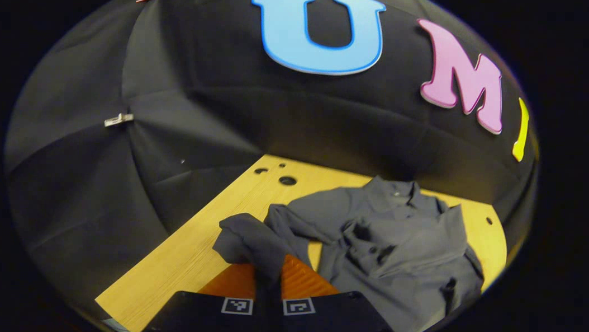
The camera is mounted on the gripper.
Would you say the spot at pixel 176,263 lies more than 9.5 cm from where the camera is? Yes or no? yes
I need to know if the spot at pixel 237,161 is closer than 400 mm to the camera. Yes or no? no
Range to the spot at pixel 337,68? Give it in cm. 36.6 cm
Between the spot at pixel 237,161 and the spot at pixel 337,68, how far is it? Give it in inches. 19.4 in
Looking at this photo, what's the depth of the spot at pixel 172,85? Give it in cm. 44.3 cm
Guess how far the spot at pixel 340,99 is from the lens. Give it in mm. 426 mm
